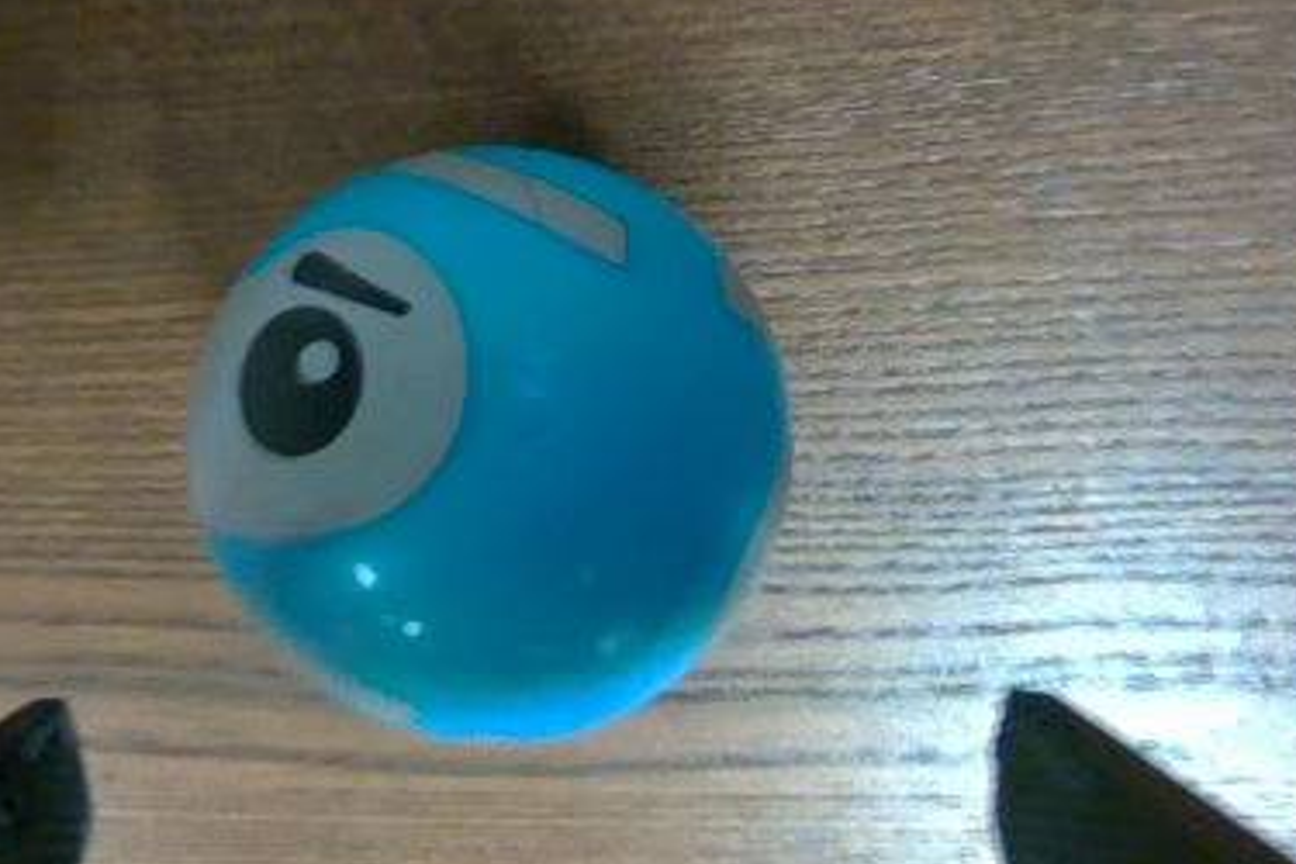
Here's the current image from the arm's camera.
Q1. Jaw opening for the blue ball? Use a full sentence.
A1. The physical width of the blue ball comes out to 53 millimeters.

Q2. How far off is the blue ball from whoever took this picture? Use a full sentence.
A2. By my estimate, the blue ball is 90 millimeters from the camera.

